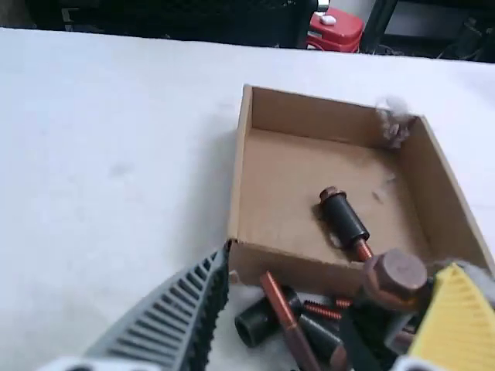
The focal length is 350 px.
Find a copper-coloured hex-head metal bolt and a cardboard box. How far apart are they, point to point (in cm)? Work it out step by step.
Copper-coloured hex-head metal bolt: at (406, 276), depth ≈ 10.2 cm
Cardboard box: at (303, 144), depth ≈ 31.6 cm
Gap across the image ≈ 6.5 cm
Depth gap = 31.6 − 10.2 = 21.4 cm
Total distance = √(gap across the image² + depth gap²) = √(6.5² + 21.4²) = 22.4 cm
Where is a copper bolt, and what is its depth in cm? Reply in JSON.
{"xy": [298, 344], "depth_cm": 18.5}
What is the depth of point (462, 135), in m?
0.37
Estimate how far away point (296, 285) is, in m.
0.22
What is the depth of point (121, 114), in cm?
32.1
